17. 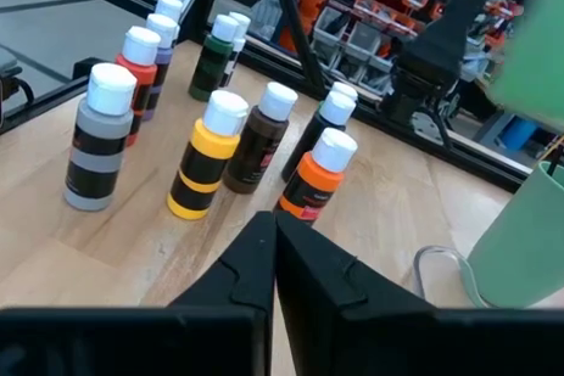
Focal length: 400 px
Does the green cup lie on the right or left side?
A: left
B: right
B
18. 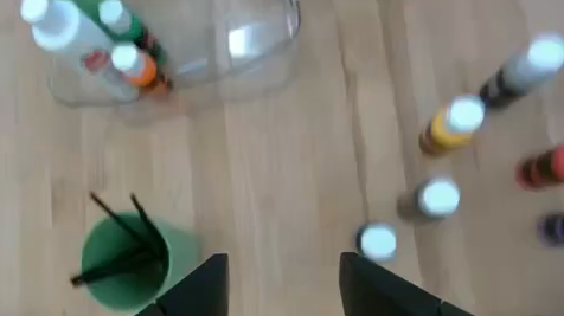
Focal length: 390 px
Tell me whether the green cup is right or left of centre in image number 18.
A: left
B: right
A
